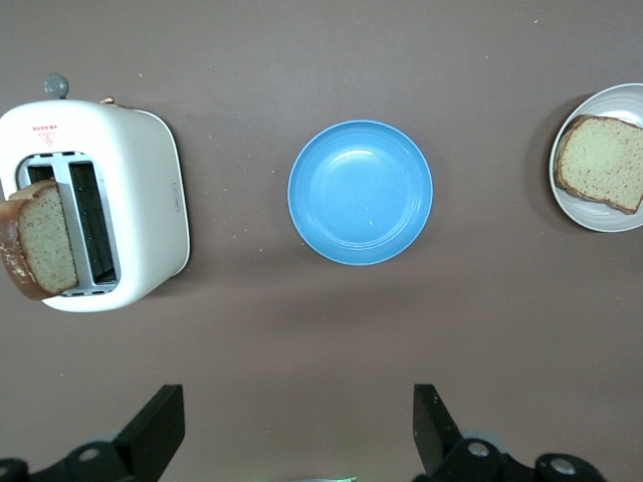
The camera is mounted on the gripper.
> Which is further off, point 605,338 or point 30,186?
point 605,338
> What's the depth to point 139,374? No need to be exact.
61cm
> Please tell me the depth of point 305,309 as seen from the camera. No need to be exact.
59cm
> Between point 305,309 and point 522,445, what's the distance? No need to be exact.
44cm
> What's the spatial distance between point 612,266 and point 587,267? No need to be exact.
4cm
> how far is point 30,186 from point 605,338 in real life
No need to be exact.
79cm
